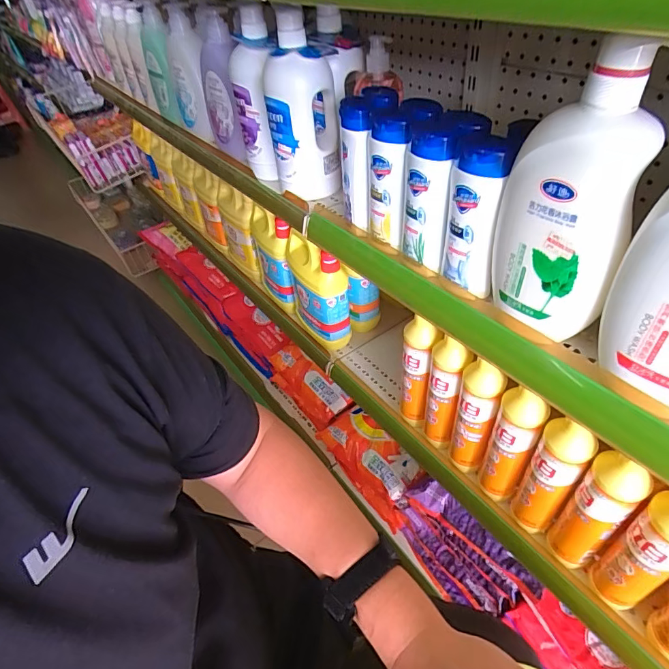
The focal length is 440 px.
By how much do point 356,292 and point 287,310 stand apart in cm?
19.5

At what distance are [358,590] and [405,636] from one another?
0.046 metres

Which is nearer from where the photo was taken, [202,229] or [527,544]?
[527,544]

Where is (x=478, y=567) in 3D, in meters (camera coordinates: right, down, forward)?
(0.259, 0.419, 0.770)

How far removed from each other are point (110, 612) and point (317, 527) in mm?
183

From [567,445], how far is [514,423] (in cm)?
6.2

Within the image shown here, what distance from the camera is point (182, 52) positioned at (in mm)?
798

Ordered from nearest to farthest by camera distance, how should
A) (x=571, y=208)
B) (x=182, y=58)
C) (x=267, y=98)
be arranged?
(x=571, y=208), (x=267, y=98), (x=182, y=58)

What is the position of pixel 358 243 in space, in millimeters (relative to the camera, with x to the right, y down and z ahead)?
(31, -116, 562)

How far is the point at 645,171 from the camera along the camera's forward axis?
0.295 meters

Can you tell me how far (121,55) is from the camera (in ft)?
3.466

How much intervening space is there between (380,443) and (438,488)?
186 mm

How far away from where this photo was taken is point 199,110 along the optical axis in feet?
2.717

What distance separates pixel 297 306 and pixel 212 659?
65.7 cm

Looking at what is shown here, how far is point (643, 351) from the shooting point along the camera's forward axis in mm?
323

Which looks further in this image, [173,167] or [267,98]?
[173,167]

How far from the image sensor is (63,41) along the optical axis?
166.6 centimetres

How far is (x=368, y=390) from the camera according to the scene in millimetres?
776

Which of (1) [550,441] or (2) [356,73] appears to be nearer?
(1) [550,441]

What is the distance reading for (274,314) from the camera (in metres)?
1.007

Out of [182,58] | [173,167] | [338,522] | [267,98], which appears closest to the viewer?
[338,522]

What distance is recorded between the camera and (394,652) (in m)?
0.311

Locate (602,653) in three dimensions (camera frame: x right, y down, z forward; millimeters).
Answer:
(422, 503, 671)
